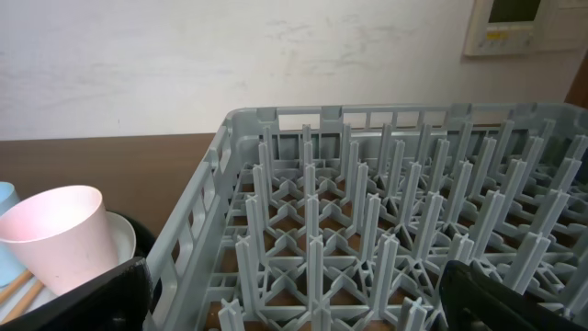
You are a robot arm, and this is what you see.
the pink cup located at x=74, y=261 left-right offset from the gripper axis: left by 18.5 centimeters
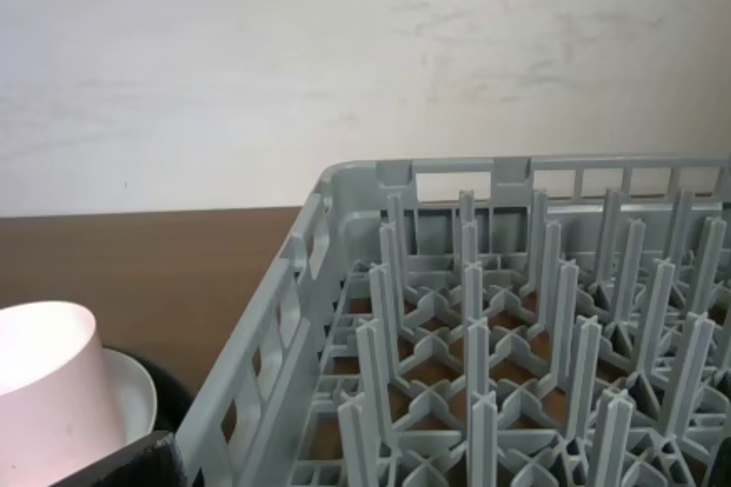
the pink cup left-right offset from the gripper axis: left by 18.6 centimeters
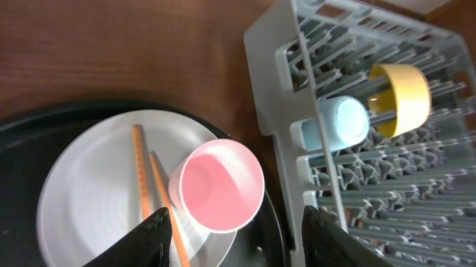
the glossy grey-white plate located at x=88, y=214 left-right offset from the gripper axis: left by 13.9 centimeters
